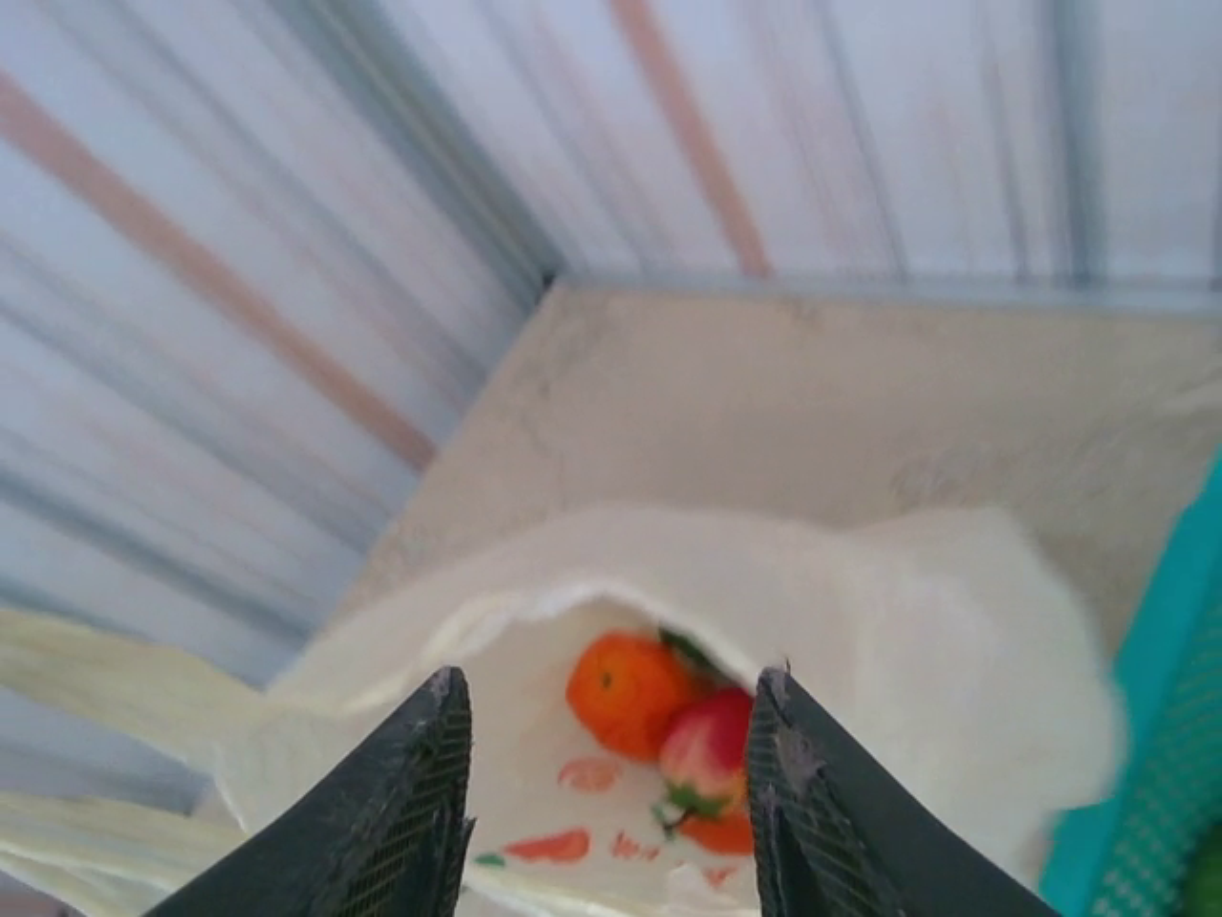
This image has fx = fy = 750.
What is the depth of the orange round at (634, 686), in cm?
41.7
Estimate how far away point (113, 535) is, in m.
0.639
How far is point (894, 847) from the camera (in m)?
0.060
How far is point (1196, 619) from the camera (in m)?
0.273
